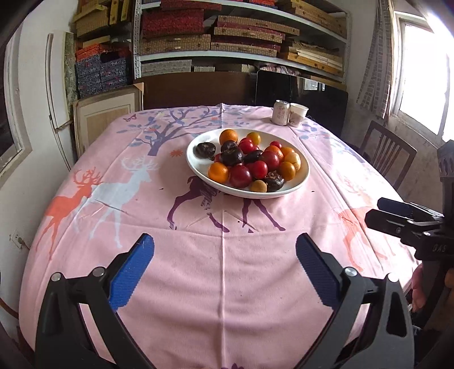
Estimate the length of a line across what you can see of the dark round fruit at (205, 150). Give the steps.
True span ≈ 4.3 cm
Edges: (195, 150), (215, 150)
Span in the image = 215 − 195 = 20 px
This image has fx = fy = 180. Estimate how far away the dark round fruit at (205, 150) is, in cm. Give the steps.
Distance = focal length × true span ÷ span in the image = 180 × 4.3 ÷ 20 = 38.7 cm
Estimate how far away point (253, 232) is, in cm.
24.4
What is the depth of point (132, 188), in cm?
29.6
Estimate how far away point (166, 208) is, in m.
0.27
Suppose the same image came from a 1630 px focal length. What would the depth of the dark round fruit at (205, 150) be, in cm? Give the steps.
Distance = focal length × true span ÷ span in the image = 1630 × 4.3 ÷ 20 = 350.4 cm
